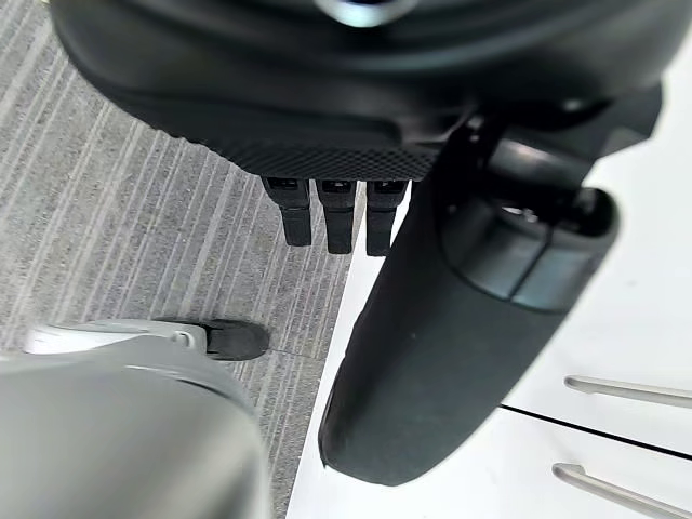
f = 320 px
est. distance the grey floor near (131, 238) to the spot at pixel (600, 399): 62.5 cm.
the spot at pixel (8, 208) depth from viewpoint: 44.9 cm.
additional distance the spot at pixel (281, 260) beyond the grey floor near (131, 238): 10.7 cm.
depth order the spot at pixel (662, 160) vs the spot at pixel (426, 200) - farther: The spot at pixel (662, 160).
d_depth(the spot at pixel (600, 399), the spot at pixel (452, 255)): 18.7 cm.
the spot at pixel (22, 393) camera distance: 8.6 cm.
